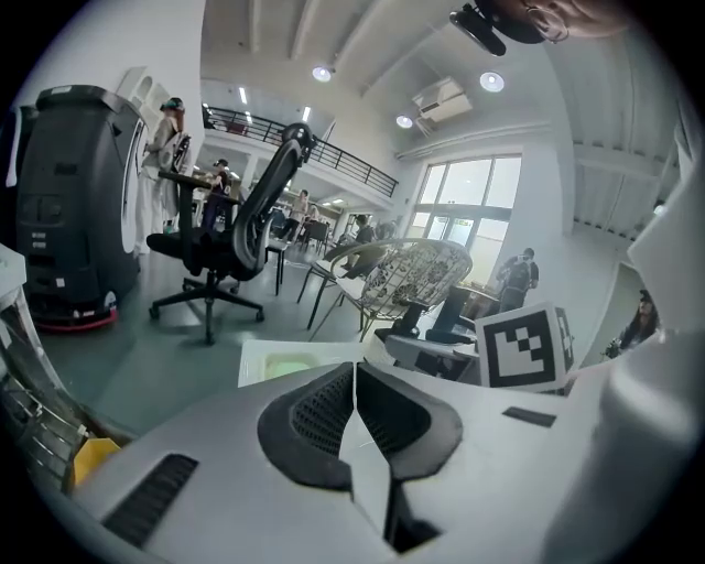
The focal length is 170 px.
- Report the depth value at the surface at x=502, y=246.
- I'd estimate 272.6 cm.
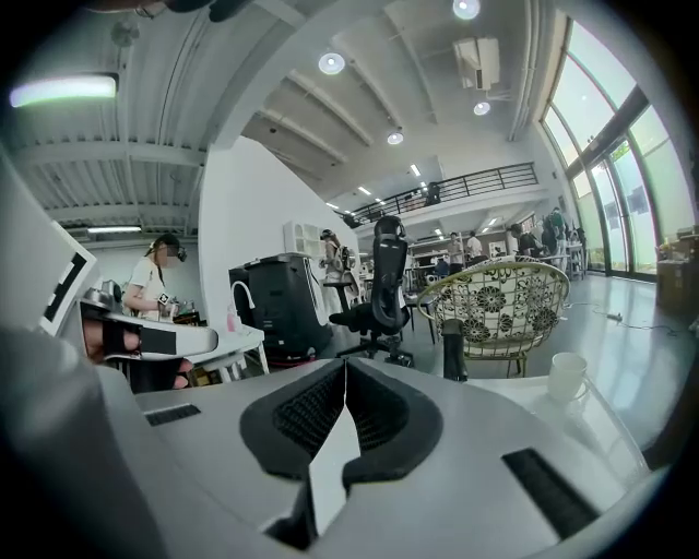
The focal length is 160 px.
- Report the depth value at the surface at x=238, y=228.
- I'd estimate 211.1 cm.
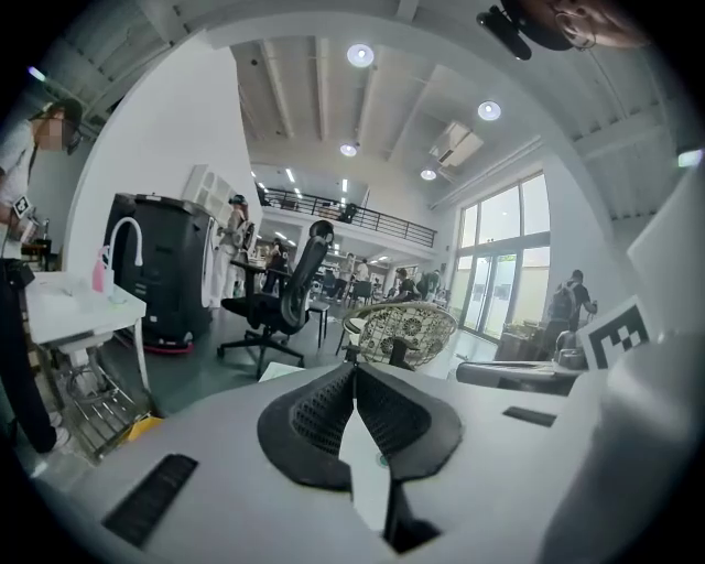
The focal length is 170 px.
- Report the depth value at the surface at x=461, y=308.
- I'd estimate 461.8 cm.
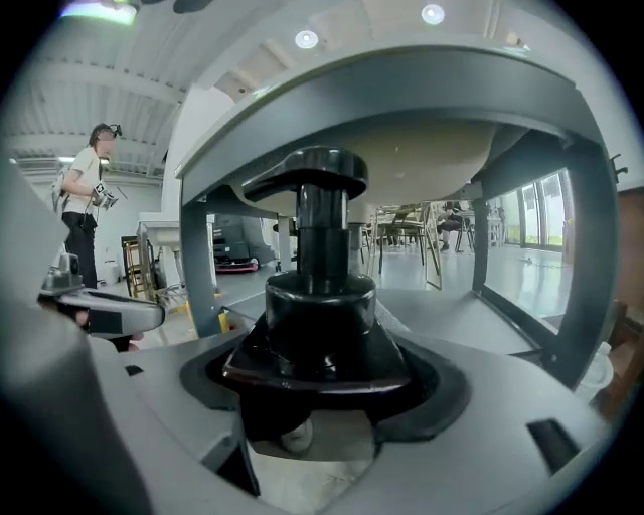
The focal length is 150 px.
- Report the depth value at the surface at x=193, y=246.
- I'd estimate 28.6 cm.
